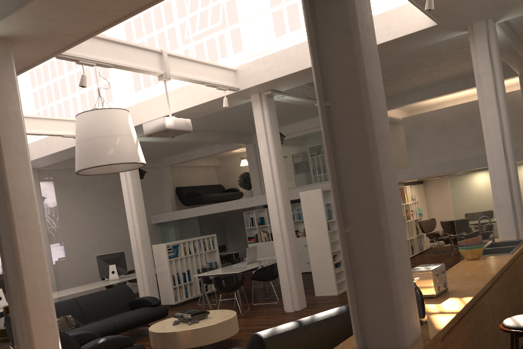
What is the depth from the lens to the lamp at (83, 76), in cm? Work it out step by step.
Opposite edges: (82, 64), (82, 88)
True size across the line of sight ≈ 35.2 cm
Apparent size = 88 − 64 = 24 px
Focal length ≈ 520 px
Distance from the camera = focal length × true size / apparent size = 520 × 35.2 / 24 = 762.7 cm
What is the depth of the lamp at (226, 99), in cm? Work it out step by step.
Opposite edges: (224, 89), (224, 107)
True size across the line of sight ≈ 37.2 cm
Apparent size = 107 − 89 = 18 px
Distance from the camera = focal length × true size / apparent size = 520 × 37.2 / 18 = 1074.7 cm
